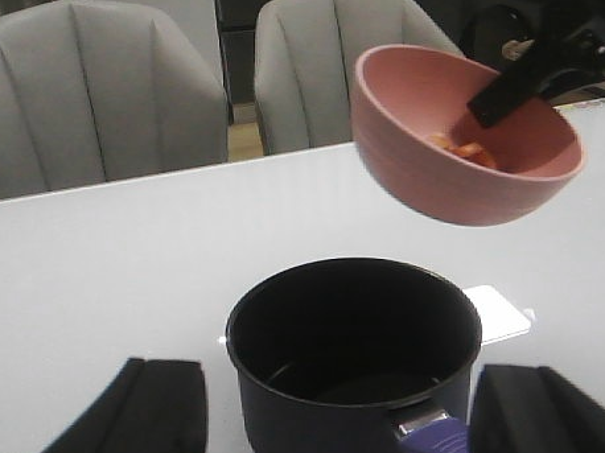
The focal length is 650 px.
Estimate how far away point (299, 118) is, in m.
1.27
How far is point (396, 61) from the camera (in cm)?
38.4
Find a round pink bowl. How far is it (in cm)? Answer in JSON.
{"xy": [410, 97], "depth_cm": 39.6}
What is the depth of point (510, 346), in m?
0.54
